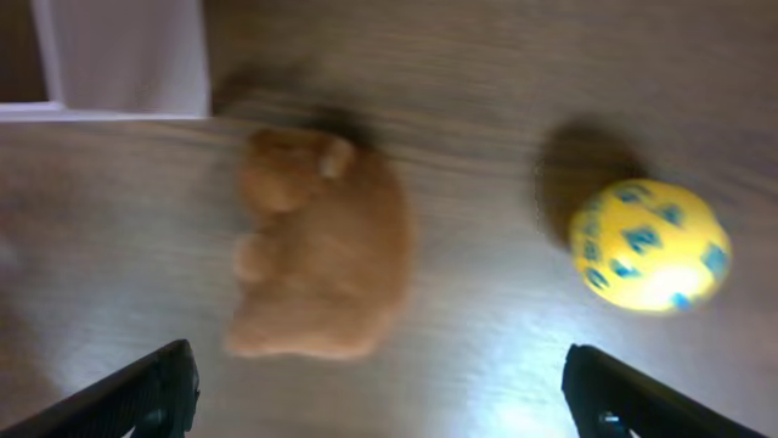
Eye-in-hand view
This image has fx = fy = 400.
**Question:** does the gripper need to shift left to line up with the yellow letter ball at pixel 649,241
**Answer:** no

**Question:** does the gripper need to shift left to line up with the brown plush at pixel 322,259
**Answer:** yes

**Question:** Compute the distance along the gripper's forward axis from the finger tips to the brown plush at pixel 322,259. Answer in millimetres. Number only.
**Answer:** 76

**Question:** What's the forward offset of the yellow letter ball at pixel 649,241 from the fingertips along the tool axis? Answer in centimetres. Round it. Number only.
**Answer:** 8

